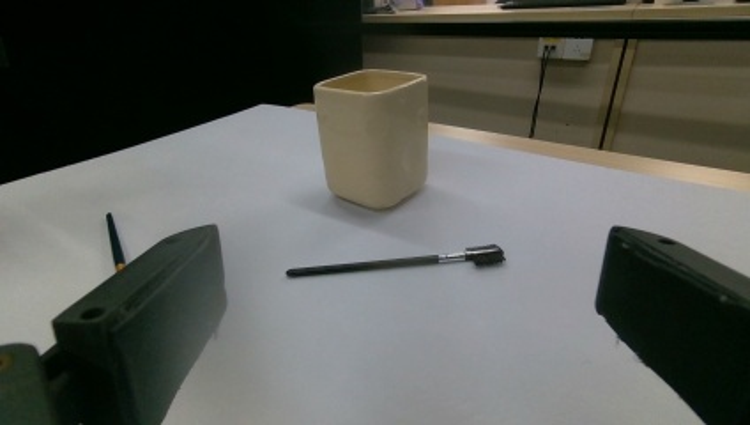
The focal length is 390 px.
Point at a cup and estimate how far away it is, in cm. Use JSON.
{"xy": [370, 101], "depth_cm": 29.9}
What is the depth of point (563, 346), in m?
0.215
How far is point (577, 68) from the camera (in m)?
1.302
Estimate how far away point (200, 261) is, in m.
0.079
